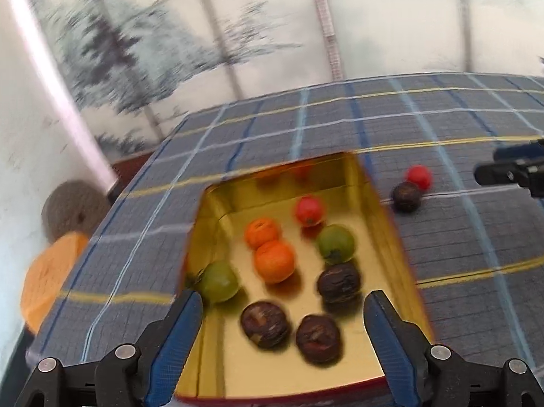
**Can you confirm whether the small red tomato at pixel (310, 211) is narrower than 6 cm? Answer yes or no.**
yes

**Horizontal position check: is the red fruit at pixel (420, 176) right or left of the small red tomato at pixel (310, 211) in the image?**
right

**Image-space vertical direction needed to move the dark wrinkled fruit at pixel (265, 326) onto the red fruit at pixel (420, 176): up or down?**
up

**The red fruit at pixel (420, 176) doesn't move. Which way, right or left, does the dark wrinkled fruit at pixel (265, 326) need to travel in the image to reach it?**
right

